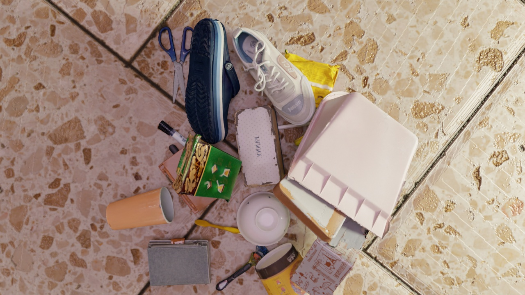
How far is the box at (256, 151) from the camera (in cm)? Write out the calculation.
Opposite edges: (254, 107), (265, 186)
True size across the view ≈ 17.0 cm
Apparent size = √((265 − 254)² + (186 − 107)²) = 80 px
Focal length ≈ 380 px
Distance = focal length × true size / apparent size = 380 × 17.0 / 80 = 80.8 cm
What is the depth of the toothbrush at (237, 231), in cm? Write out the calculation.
Opposite edges: (195, 224), (278, 242)
True size across the view ≈ 18.6 cm
Apparent size = √((278 − 195)² + (242 − 224)²) = 85 px
Distance = focal length × true size / apparent size = 380 × 18.6 / 85 = 83.2 cm
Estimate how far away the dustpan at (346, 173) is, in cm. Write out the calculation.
Opposite edges: (307, 127), (401, 190)
True size across the view ≈ 22.5 cm
Apparent size = √((401 − 307)² + (190 − 127)²) = 113 px
Distance = focal length × true size / apparent size = 380 × 22.5 / 113 = 75.7 cm
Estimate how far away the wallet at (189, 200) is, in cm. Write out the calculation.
Opposite edges: (169, 147), (208, 206)
True size across the view ≈ 14.9 cm
Apparent size = √((208 − 169)² + (206 − 147)²) = 71 px
Distance = focal length × true size / apparent size = 380 × 14.9 / 71 = 79.7 cm
